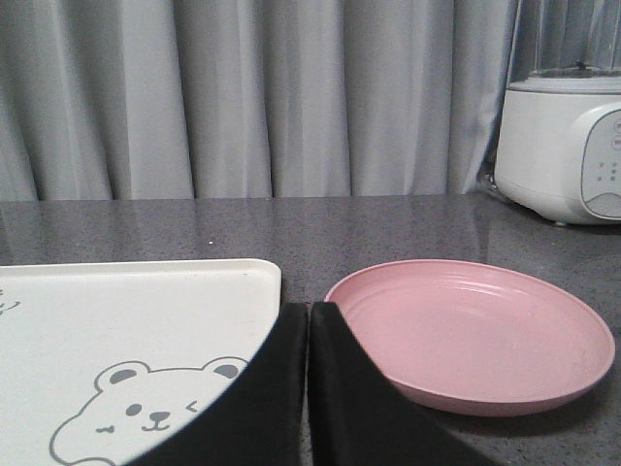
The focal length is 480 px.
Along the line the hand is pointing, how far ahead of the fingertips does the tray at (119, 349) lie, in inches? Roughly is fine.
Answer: 8in.
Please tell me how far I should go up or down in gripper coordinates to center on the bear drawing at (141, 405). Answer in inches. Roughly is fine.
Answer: Down by 6in.
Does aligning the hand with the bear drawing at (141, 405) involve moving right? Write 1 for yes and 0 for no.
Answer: 0
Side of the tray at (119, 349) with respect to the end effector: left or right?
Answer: Left.
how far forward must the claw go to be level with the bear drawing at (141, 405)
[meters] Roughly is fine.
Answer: 0.14m.
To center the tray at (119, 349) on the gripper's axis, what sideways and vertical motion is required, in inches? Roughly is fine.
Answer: Left by 5in; down by 6in.
